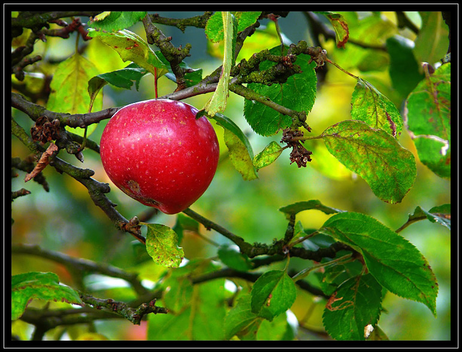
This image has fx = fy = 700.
**Question:** open gripper how much for the red apple?
[A] 0.218 metres [B] 0.100 metres [C] 0.067 metres [D] 0.148 metres
**Answer:** C

**Question:** What is the longest measurement of the green leaf near column 386, row 257?
[A] 0.235 metres [B] 0.410 metres [C] 0.135 metres [D] 0.077 metres
**Answer:** D

